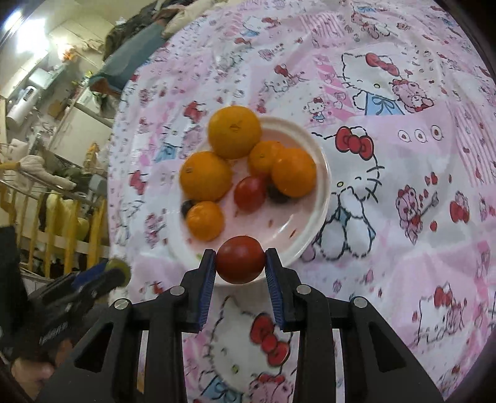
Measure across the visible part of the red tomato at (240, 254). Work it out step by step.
Physical span ~ 3.1 cm
Edge pixels: (240, 235), (240, 284)
Span in pixels = 284 - 235 = 49 px
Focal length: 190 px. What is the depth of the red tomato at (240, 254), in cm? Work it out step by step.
Distance from the camera = focal length * physical span / span in pixels = 190 * 3.1 / 49 = 12.0 cm
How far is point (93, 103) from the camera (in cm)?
169.1
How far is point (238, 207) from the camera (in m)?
0.22
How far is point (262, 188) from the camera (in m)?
0.19
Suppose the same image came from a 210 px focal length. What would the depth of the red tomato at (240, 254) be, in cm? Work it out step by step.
Distance from the camera = focal length * physical span / span in pixels = 210 * 3.1 / 49 = 13.3 cm
